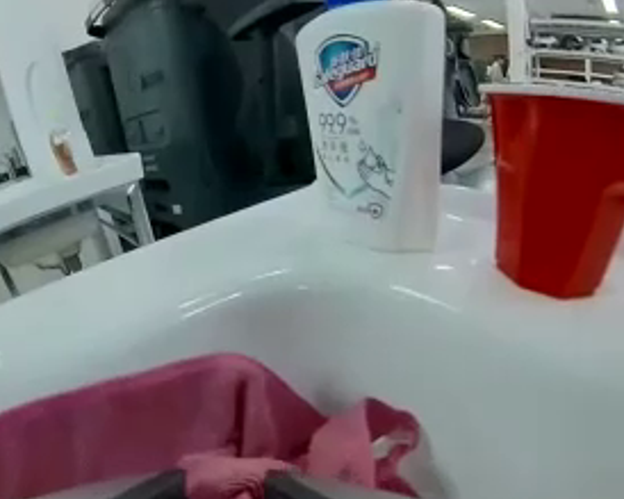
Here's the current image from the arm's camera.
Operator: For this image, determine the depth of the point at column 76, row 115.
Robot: 1.128 m
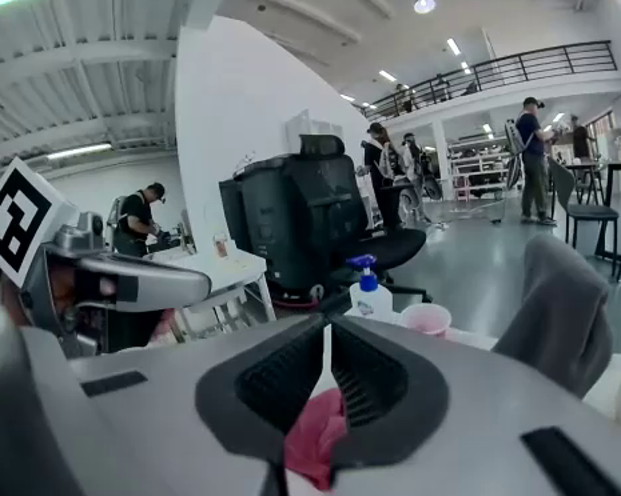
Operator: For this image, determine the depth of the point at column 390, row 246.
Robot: 0.972 m
